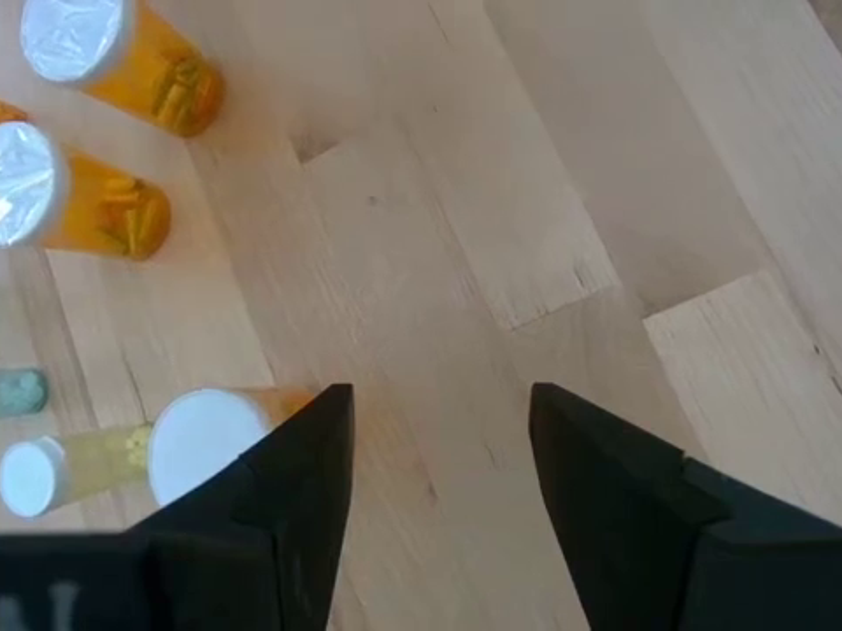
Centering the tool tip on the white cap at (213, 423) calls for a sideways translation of 7 centimetres to the left.
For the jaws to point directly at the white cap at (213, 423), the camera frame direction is down.
